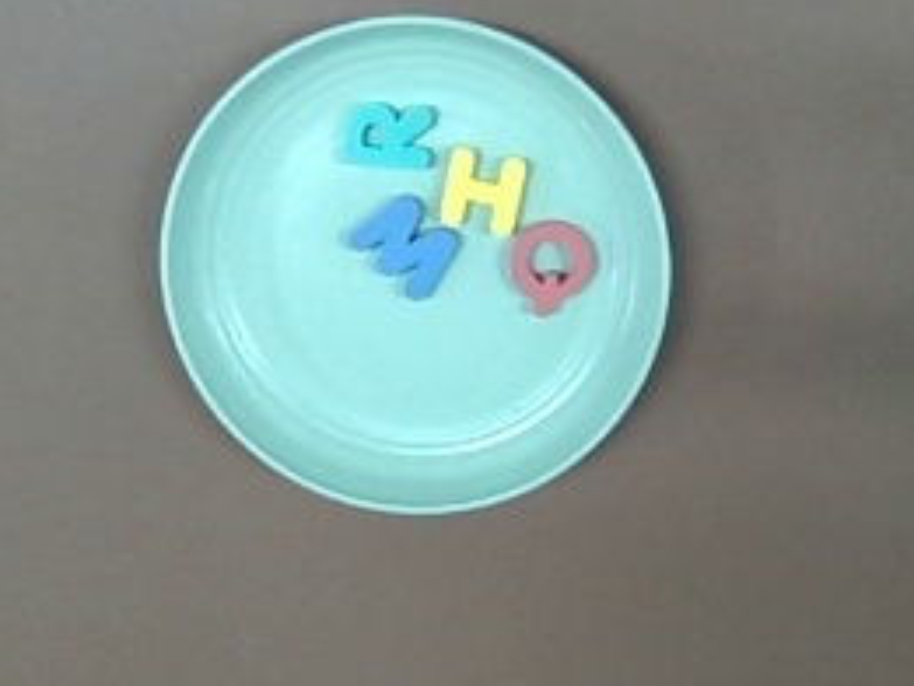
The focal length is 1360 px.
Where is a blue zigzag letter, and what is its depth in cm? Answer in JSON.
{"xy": [411, 250], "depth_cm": 54.2}
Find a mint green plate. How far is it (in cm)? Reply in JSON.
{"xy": [442, 400], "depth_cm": 56.0}
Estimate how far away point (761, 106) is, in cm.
53.4
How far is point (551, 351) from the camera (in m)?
0.552
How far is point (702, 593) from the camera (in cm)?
57.8
